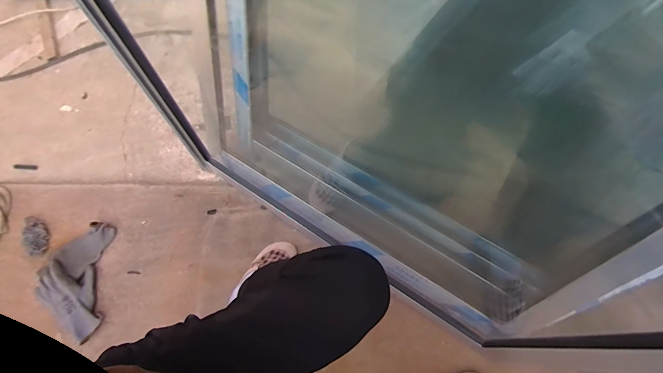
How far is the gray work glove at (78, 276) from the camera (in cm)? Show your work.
Endpoints: (100, 221), (79, 344)
True size ≈ 32.9 cm
Size in the image = sqrt((100 - 79)^2 + (344 - 221)^2) = 125 px
Focal length ≈ 370 px
Distance = focal length * true size / size in the image = 370 * 32.9 / 125 = 97.4 cm
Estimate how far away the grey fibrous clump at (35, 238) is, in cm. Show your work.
Endpoints: (35, 216), (35, 256)
True size ≈ 11.2 cm
Size in the image = 256 - 216 = 40 px
Distance = focal length * true size / size in the image = 370 * 11.2 / 40 = 103.6 cm
